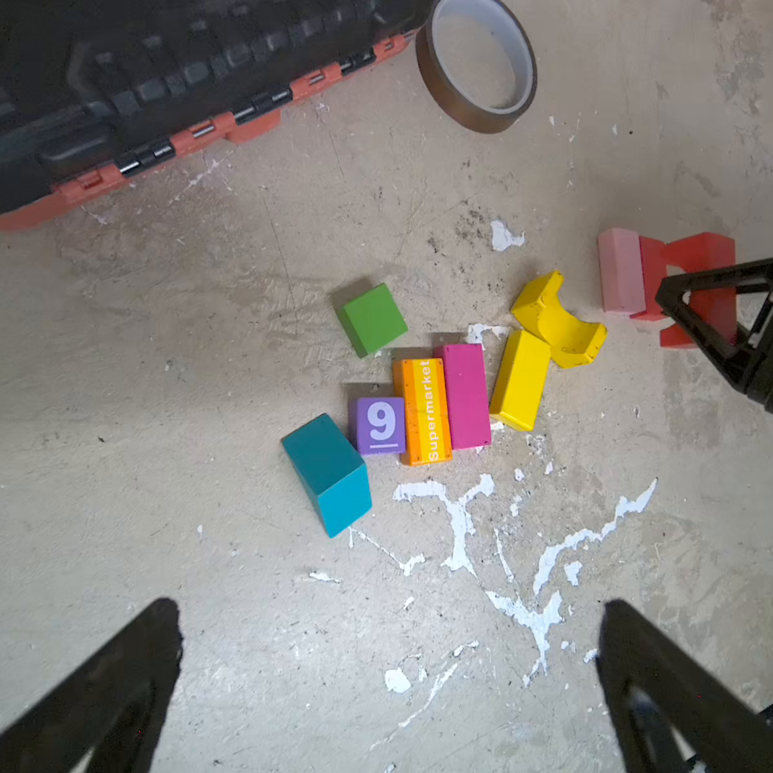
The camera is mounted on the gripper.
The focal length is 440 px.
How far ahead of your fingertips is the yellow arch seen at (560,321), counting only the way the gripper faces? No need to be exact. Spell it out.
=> Two hundred thirty-two millimetres.
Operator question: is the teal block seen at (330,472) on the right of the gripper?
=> No.
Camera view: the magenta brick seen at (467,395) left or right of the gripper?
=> Right.
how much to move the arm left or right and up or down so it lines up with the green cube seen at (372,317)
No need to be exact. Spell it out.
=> Left eight millimetres and up seven millimetres.
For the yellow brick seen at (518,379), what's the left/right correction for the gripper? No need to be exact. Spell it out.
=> Right eighty-seven millimetres.
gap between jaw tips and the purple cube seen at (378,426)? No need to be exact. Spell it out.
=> One hundred fifty-one millimetres.
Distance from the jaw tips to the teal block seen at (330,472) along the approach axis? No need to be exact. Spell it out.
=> One hundred seventeen millimetres.
